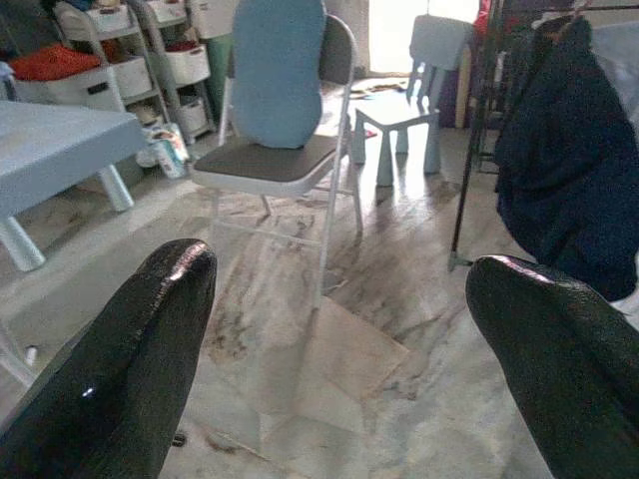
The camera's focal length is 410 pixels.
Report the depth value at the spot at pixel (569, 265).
The camera is 0.609 m from the spot at pixel (569, 265).
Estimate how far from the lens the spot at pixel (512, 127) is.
Around 0.678 m.
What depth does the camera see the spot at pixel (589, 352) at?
Its depth is about 0.064 m.
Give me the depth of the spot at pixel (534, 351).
0.077 m, roughly.
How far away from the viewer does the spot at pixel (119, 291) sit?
I'd say 0.075 m.
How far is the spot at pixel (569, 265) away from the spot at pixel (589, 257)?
Around 0.044 m.
